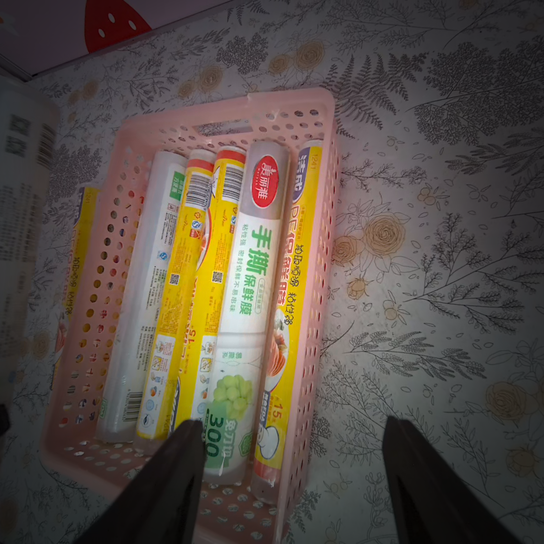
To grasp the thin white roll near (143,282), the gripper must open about 0.041 metres.
